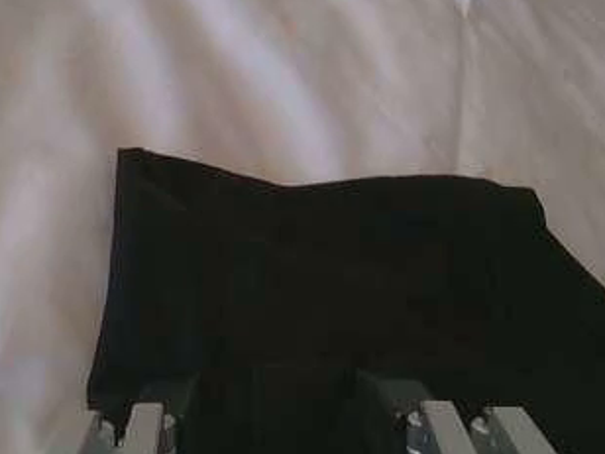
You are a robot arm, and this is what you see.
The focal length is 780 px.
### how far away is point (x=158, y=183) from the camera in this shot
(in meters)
0.270

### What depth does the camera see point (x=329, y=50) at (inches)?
15.3

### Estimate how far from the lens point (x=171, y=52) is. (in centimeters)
33.4

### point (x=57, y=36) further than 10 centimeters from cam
Yes

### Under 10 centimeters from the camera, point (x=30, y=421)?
No

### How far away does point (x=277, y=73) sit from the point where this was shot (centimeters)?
35.9

